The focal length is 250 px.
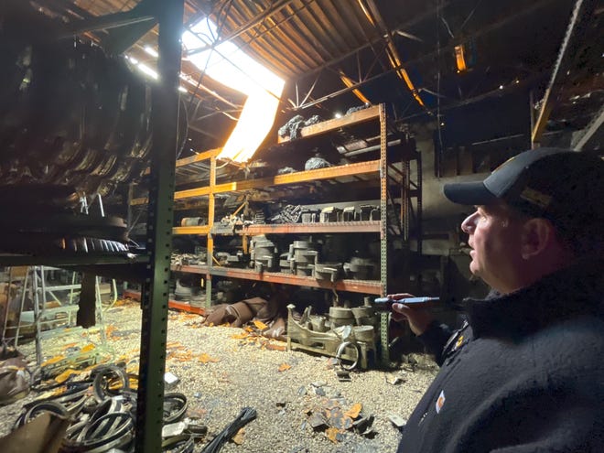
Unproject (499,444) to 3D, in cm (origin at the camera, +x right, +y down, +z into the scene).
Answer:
(42, 46, 53)

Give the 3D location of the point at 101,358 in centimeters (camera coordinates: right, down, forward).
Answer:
(-261, 171, 321)

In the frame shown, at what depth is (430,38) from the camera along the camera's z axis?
3.94 m

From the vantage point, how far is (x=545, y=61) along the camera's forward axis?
3.73 metres

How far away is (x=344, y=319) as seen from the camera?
336 cm

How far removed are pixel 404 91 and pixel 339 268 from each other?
12.6 ft

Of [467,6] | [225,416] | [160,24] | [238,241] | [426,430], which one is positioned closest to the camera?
[426,430]

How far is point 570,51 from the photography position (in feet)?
5.61

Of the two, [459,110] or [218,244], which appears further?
[218,244]

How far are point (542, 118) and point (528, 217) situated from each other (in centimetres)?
262

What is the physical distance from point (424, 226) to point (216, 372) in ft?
15.4

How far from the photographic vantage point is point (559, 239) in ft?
2.06

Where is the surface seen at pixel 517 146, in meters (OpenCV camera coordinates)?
(4.02, -1.48, 4.60)

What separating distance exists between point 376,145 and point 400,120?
1548 mm

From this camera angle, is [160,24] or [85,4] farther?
[85,4]

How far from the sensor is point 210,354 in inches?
134

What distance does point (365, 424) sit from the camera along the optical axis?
6.71 feet

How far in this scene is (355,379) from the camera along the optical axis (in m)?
2.78

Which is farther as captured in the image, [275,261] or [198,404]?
[275,261]

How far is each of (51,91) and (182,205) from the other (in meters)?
6.57

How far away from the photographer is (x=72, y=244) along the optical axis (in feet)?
2.75

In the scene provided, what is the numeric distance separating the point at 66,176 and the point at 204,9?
109 inches

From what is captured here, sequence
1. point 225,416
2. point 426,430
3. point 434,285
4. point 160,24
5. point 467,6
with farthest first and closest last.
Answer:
point 434,285
point 467,6
point 225,416
point 160,24
point 426,430
